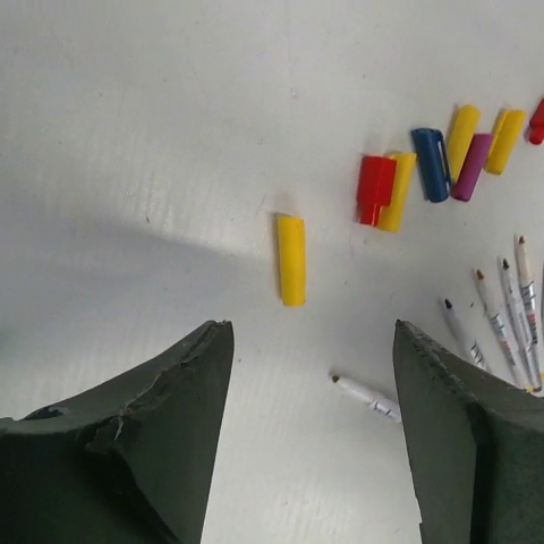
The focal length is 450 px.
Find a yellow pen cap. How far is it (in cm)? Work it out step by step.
Location: (510, 121)
Edge pixels: (493, 174), (514, 110)
Apparent size = sqrt((514 - 493)**2 + (174 - 110)**2) = 67 px
Physical size ~ 4.1 cm
Depth = focal length * physical size / apparent size = 450 * 4.1 / 67 = 27.5 cm
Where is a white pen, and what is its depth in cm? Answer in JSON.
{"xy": [382, 405], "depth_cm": 25.4}
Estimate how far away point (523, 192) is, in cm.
30.8
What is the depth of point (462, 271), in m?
0.286
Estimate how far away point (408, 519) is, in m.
0.307
